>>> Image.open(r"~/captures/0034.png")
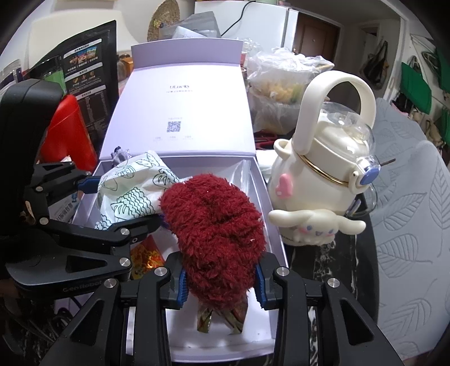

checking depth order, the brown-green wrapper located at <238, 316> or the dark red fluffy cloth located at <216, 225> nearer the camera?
the dark red fluffy cloth
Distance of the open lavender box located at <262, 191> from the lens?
19.7cm
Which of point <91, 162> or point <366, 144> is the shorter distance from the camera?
point <366, 144>
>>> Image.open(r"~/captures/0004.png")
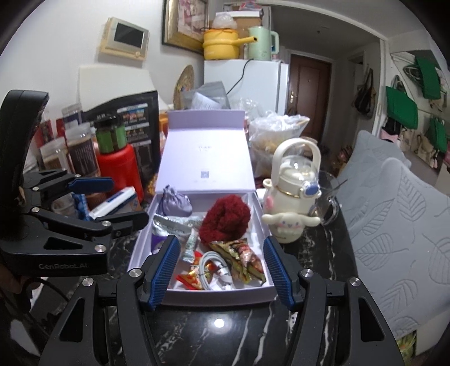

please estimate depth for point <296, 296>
6.6cm
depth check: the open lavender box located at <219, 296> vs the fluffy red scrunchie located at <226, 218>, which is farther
the fluffy red scrunchie
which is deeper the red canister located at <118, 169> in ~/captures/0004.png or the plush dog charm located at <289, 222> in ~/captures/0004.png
the red canister
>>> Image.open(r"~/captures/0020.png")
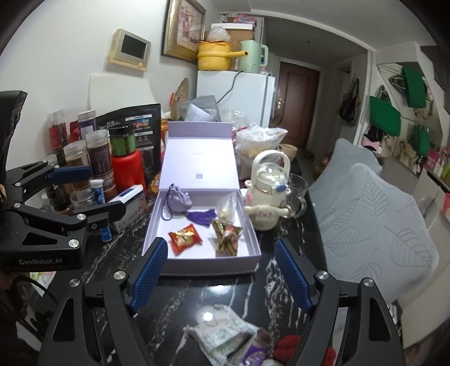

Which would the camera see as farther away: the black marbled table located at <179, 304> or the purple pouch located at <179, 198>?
the purple pouch
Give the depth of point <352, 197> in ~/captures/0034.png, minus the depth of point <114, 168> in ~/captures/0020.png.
-26.6cm
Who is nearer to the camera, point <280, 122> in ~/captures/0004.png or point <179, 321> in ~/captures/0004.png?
point <179, 321> in ~/captures/0004.png
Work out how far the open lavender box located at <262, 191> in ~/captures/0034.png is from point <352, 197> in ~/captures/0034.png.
10.3cm
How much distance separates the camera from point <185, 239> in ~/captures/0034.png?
8.1cm
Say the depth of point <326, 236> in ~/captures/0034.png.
13.6cm
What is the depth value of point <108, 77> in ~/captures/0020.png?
42.6cm
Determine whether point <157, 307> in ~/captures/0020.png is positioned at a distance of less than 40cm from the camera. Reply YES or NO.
YES
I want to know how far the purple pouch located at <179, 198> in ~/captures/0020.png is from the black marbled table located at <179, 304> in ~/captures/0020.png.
25.4cm
